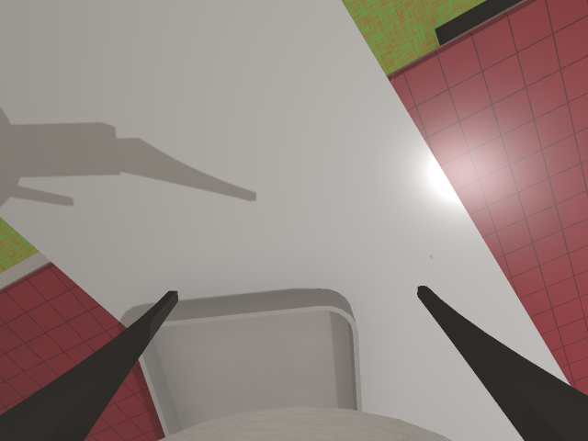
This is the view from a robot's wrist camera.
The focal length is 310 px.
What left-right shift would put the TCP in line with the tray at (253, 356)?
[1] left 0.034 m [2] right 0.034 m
1
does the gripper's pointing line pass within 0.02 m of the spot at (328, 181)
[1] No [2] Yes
1
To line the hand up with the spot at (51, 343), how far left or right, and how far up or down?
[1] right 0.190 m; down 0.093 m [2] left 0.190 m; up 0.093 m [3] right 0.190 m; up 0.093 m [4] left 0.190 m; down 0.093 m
4
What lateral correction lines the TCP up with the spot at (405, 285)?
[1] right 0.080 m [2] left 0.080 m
1
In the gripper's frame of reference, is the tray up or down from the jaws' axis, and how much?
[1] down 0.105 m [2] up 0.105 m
1
